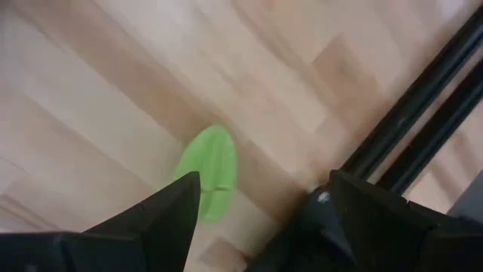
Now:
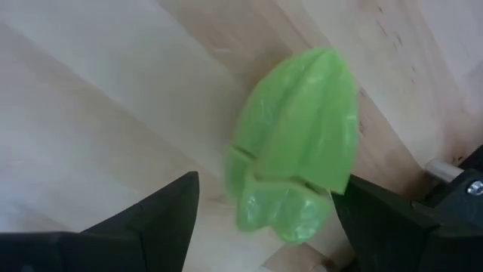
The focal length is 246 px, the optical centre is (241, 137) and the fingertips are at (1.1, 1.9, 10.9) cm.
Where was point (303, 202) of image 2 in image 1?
[214, 198]
